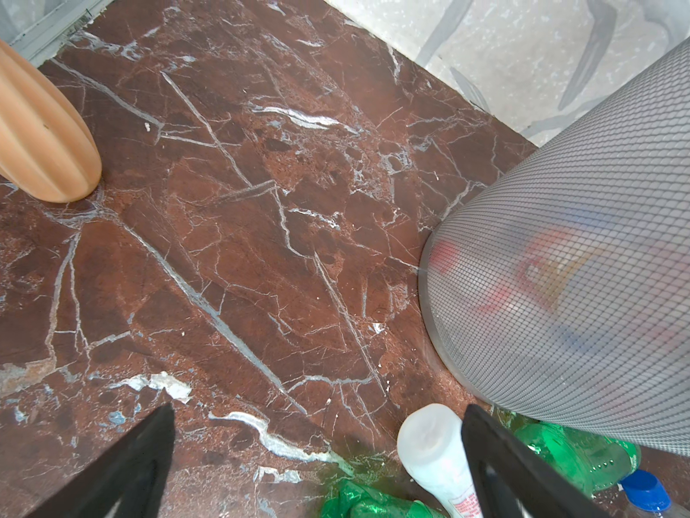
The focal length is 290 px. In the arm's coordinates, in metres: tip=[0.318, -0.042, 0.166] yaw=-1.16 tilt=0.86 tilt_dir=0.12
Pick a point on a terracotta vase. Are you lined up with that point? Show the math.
Terracotta vase: pixel (12, 115)
Spot straight below the gripper: (252, 393)
Error right in the picture ≈ -0.148 m
Error up in the picture ≈ 0.136 m
Picture right, in the arm's axes = (cos(yaw), sin(yaw)) = (cos(-1.16), sin(-1.16)) = (0.399, -0.917)
Picture up, in the arm's axes = (-sin(yaw), cos(yaw)) = (0.917, 0.399)
Move = error right * picture right + error up * picture up = -0.148 * (0.399, -0.917) + 0.136 * (0.917, 0.399) = (0.066, 0.190) m
Goal = tip + move = (0.318, -0.042) + (0.066, 0.190) = (0.384, 0.148) m
Distance to move = sqrt(0.066^2 + 0.190^2) = 0.201 m
Lined up (within 0.02 m)? 0.201 >= 0.02, so no
